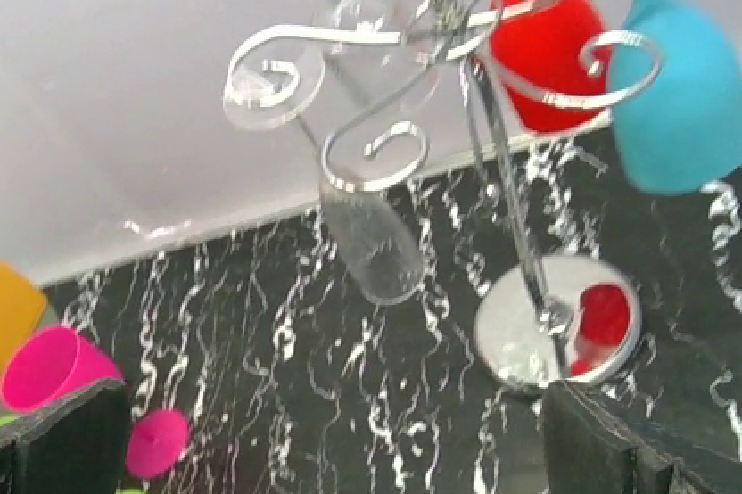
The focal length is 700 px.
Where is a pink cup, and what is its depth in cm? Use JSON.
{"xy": [59, 361], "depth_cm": 63.5}
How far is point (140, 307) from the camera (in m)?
0.842
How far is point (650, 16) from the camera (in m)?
0.383
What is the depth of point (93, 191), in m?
0.848
